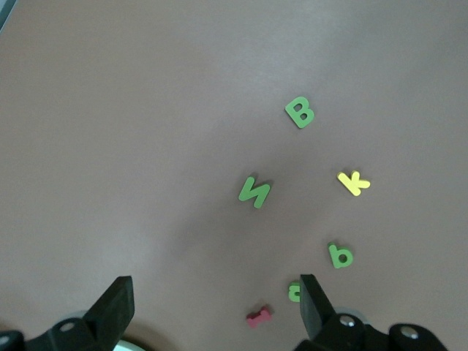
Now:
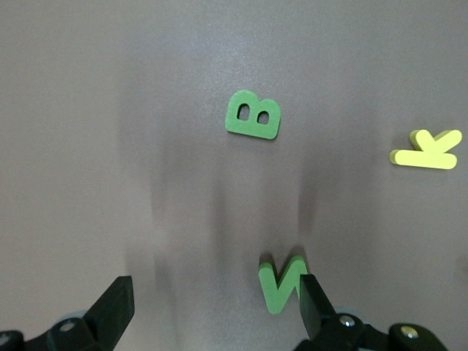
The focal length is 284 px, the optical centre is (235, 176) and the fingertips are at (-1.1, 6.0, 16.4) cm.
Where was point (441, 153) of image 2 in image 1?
[356, 187]
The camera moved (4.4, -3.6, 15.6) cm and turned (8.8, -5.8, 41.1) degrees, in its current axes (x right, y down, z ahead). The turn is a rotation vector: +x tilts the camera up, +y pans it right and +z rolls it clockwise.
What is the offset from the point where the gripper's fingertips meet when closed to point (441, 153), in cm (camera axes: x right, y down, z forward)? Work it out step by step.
Same point in image 1: (356, 187)
Lens distortion: small
Corrected for the turn = (356, 187) rotated by (-8.8, 5.8, -41.1) degrees = (380, 132)
Parallax in x = 380 - 441 = -61 px
Pixels from centre = 380 - 235 = 145 px
Depth = (focal length * move right - pixels from centre * move ahead) / parallax = (284 * 4.4 - 145 * 15.6) / (-61) = (1249.6 - 2262) / (-61) = -1012.4 / (-61) = 16.6 cm
Right of the camera ≈ 12.2 cm
Down from the camera ≈ -1.4 cm
From the fingertips = (right, down, depth) - fingertips = (12.2, -1.4, 16.6) - (-1.1, 6.0, 16.4) = (13.3, -7.4, 0.2) cm
Between the fingers? no
